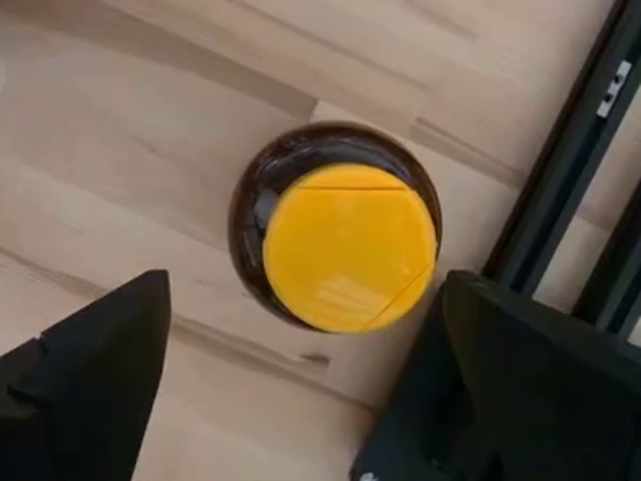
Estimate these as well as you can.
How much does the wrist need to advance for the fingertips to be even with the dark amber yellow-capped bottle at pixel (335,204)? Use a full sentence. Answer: The axial distance from the jaws to the dark amber yellow-capped bottle at pixel (335,204) is 0.039 metres.
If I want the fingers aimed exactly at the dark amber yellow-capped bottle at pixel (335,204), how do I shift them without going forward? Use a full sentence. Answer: The alignment correction needed for the dark amber yellow-capped bottle at pixel (335,204) in the gripper frame is 0.009 metres to the right and 0.003 metres up.
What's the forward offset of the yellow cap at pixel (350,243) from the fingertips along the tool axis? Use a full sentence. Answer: The fingertips would draw level with the yellow cap at pixel (350,243) after a forward move of 0.036 metres.
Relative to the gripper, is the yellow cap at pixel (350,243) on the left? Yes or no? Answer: no
